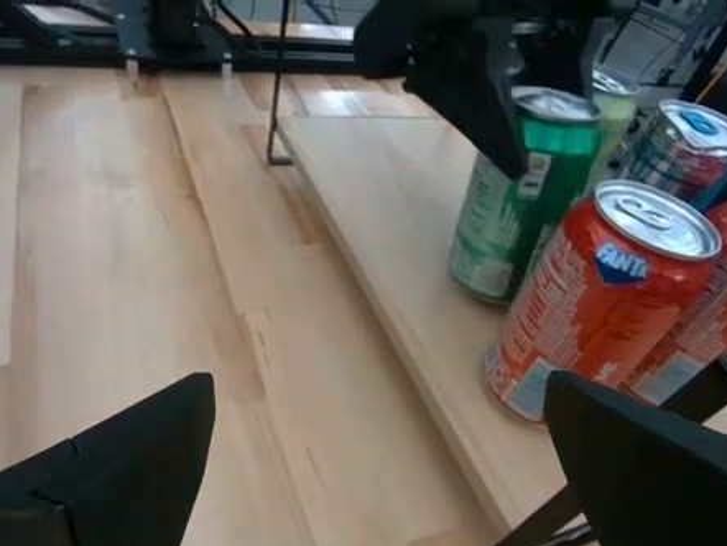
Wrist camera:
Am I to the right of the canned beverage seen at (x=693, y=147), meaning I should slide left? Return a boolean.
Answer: False
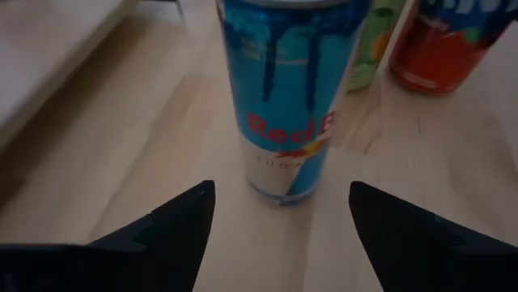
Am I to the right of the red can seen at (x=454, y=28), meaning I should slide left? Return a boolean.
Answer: False
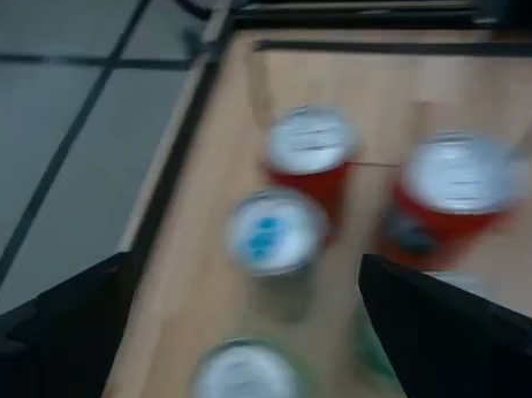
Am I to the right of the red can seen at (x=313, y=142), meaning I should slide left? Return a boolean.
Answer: False
